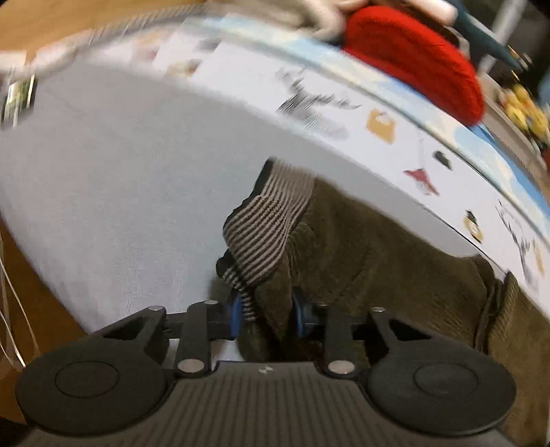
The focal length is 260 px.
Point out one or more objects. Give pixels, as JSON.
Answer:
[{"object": "striped waistband", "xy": [265, 224]}]

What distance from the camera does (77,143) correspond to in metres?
0.259

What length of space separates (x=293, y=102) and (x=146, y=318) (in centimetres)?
42.4

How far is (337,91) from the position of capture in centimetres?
49.0

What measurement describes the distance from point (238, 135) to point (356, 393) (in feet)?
1.072

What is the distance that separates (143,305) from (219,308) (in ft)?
0.398

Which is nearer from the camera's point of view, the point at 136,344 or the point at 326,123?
the point at 136,344

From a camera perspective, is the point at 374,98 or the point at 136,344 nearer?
the point at 136,344

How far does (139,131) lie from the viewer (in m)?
0.291

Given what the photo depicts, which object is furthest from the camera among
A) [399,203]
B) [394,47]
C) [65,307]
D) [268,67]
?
[394,47]

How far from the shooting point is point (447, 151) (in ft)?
1.660

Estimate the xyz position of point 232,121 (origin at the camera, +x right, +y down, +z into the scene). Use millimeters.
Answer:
(-51, -154, 339)

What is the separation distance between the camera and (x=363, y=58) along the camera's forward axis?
0.689 metres

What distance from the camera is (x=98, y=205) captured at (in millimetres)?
222

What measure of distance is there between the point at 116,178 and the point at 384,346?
28.6 centimetres

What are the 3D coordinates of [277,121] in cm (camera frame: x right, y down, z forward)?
(1.4, -16.5, 36.5)

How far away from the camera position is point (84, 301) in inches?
6.79

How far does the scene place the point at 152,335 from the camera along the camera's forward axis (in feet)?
0.240
